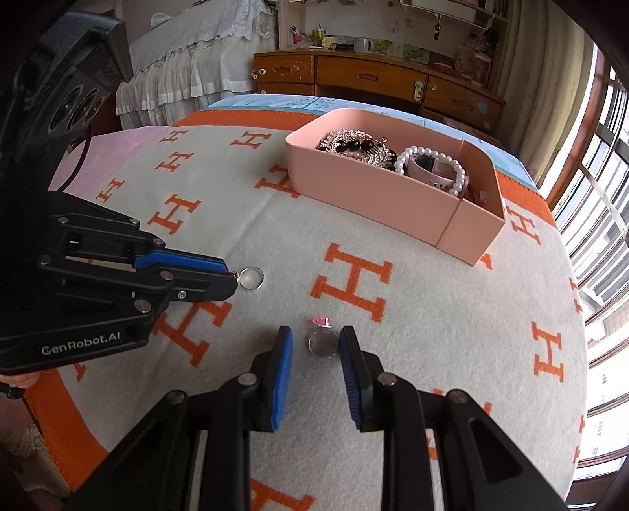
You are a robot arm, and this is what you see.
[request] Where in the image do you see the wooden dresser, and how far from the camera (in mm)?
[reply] (377, 82), 765mm
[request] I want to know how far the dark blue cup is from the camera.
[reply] The camera can't see the dark blue cup from here.
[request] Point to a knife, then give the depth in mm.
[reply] No knife in view, so I can't say.
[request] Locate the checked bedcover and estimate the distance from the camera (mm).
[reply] This photo doesn't show any checked bedcover.
